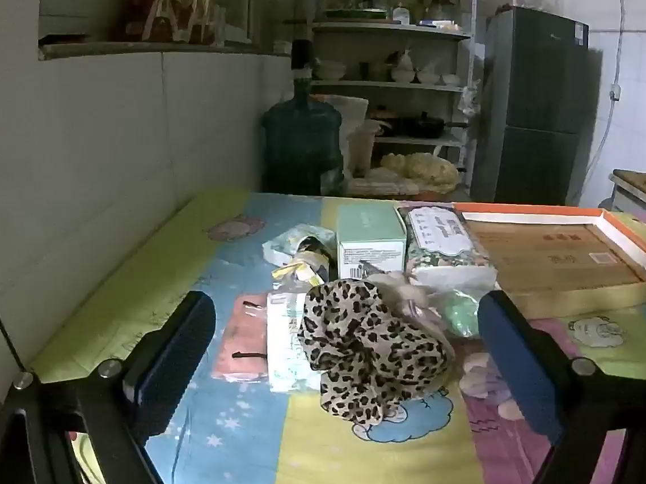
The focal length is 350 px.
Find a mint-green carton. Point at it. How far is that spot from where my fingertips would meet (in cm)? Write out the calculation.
Where the fingertips would meet: at (347, 287), depth ≈ 13.1 cm
Mint-green carton: at (372, 240), depth ≈ 32.3 cm
Ahead = object depth − fingertip depth = 32.3 − 13.1 = 19.2 cm
Right of the fingertips ≈ 2.3 cm
Down from the fingertips ≈ 0.6 cm
Total distance = √(ahead² + right² + down²) = √(19.2² + 2.3² + 0.6²) = 19.3 cm
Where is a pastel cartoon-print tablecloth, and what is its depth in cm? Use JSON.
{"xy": [250, 470], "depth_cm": 16.3}
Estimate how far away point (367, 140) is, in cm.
157.0
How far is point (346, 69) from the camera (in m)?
2.142
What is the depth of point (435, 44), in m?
2.121
